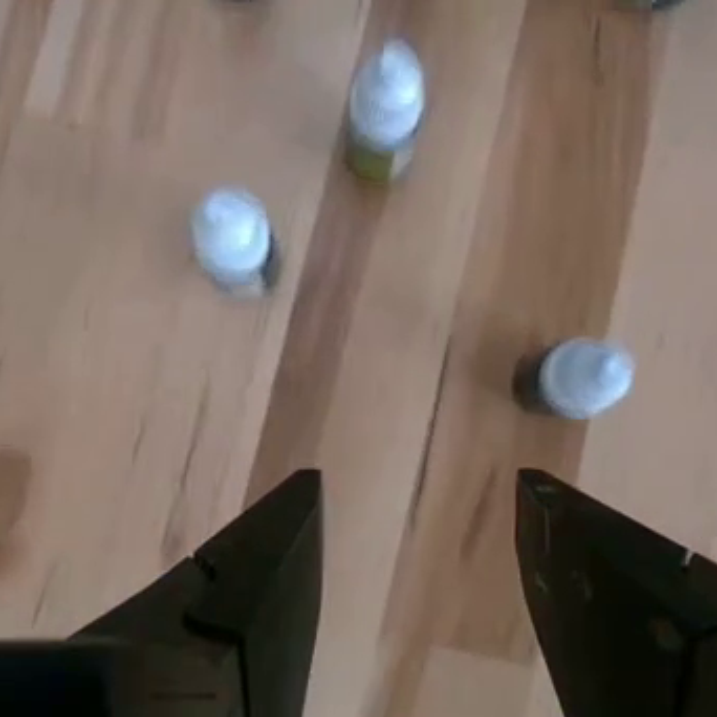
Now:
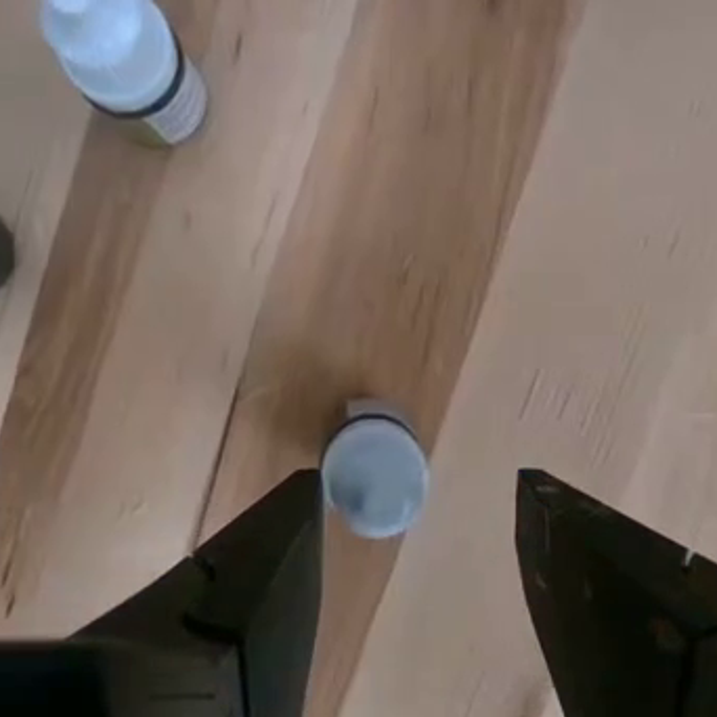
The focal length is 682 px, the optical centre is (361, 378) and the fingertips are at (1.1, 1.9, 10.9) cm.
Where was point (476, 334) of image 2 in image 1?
[616, 299]
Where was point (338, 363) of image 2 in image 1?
[518, 327]
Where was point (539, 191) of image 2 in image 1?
[649, 195]
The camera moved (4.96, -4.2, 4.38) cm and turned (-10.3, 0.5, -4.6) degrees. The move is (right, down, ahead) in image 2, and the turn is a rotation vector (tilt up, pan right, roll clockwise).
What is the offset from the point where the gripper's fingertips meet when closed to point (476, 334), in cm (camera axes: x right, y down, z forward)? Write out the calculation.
In image 1: (616, 299)
Lens distortion: small
Without the rotation = (616, 299) rotated by (10.3, -0.5, 4.6) degrees = (629, 193)
Parallax in x = 629 - 476 = 153 px
Pixels from centre = 629 - 361 = 268 px
Depth = (focal length × move right - pixels from centre × move ahead) / parallax = (682 × 4.96 - 268 × 4.38) / 153 = (3382.72 - 1173.84) / 153 = 2208.88 / 153 = 14.4 cm
Right of the camera = (x - centre x) × depth / focal length = (476 - 361) × 14.4 / 682 = 2.4 cm
Down from the camera = (y - centre y) × depth / focal length = (334 - 378) × 14.4 / 682 = -0.9 cm
Offset = (right, down, depth) - fingertips = (2.4, -0.9, 14.4) - (1.1, 1.9, 10.9) = (1.3, -2.8, 3.5) cm
Between the fingers? no
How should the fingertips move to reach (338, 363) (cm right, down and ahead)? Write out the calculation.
In image 1: (518, 327)
Lens distortion: small
Without the rotation = (518, 327) rotated by (10.3, -0.5, 4.6) degrees = (525, 214)
Parallax in x = 525 - 338 = 187 px
Pixels from centre = 525 - 361 = 164 px
Depth = (focal length × move right - pixels from centre × move ahead) / parallax = (682 × 4.96 - 164 × 4.38) / 187 = (3382.72 - 718.32) / 187 = 2664.4 / 187 = 14.2 cm
Right of the camera = (x - centre x) × depth / focal length = (338 - 361) × 14.2 / 682 = -0.5 cm
Down from the camera = (y - centre y) × depth / focal length = (363 - 378) × 14.2 / 682 = -0.3 cm
Offset = (right, down, depth) - fingertips = (-0.5, -0.3, 14.2) - (1.1, 1.9, 10.9) = (-1.6, -2.2, 3.3) cm
Between the fingers? no
